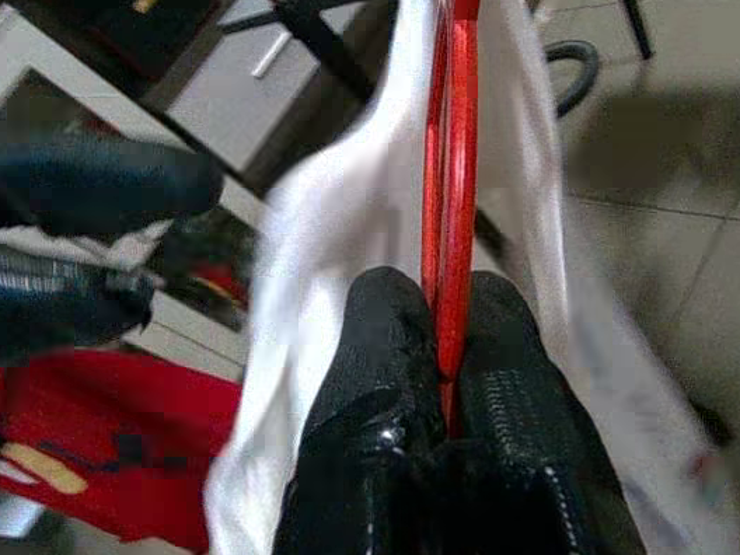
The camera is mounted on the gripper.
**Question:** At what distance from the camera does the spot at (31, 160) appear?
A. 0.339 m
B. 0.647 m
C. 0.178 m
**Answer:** C.

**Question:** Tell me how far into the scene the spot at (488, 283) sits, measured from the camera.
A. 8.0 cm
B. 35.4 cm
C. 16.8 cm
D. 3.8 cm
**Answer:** A.

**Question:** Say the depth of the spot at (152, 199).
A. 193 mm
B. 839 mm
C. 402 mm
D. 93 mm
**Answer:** A.

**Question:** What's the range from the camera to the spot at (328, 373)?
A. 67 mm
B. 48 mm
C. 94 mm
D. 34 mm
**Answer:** A.

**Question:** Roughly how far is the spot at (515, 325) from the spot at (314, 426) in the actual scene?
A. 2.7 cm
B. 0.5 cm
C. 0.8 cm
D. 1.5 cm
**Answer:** A.

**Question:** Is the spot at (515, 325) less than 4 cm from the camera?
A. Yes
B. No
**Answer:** B.

